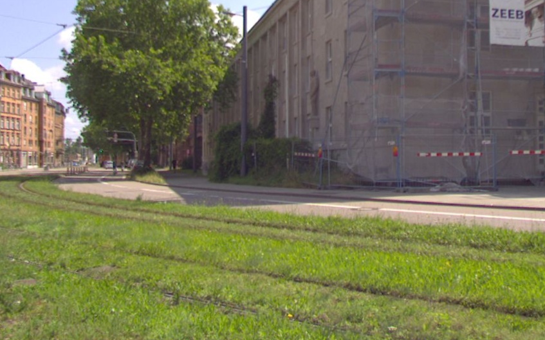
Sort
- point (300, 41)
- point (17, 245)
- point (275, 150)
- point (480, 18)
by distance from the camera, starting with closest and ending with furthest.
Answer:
point (17, 245)
point (480, 18)
point (275, 150)
point (300, 41)

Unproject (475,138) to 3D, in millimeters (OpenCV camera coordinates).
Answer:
(7736, -1171, 24064)

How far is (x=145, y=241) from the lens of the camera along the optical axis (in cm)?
1129

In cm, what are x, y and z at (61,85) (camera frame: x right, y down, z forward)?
(-1626, -639, 5022)

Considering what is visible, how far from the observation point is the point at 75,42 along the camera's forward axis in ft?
167

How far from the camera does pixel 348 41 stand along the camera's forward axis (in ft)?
86.0

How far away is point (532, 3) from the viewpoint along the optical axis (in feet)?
81.0

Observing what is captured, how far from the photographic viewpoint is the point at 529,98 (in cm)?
2503

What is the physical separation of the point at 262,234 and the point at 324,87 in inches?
933

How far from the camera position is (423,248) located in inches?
397

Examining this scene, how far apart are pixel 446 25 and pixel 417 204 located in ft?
29.1

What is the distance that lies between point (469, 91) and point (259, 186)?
1010cm

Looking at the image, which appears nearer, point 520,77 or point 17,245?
point 17,245

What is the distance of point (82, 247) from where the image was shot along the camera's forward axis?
11.1m

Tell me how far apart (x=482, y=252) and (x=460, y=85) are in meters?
16.8

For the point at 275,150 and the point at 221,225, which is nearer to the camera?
the point at 221,225

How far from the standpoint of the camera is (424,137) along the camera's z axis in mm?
25376

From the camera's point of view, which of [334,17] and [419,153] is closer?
[419,153]

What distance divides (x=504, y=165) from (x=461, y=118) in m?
2.73

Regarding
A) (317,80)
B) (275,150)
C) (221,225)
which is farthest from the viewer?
(317,80)

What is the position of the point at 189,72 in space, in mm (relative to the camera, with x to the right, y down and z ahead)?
(-6045, -6917, 47092)

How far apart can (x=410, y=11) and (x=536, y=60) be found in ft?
19.8

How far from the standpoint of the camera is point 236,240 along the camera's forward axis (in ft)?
35.5
